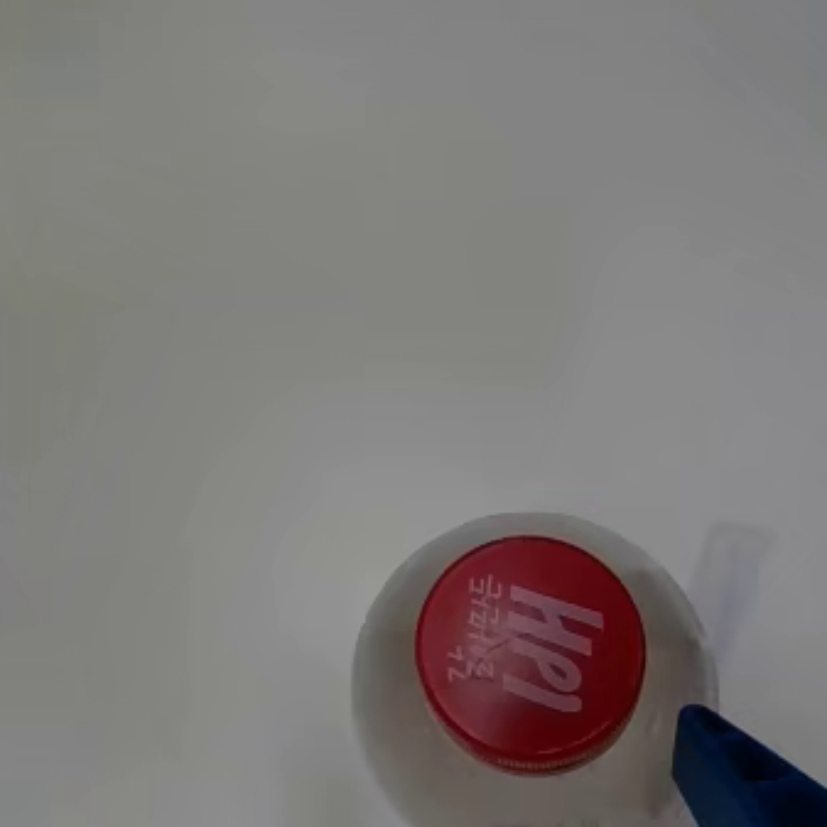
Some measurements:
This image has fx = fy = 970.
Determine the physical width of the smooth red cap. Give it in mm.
29 mm
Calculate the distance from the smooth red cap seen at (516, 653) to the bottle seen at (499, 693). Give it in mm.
6 mm
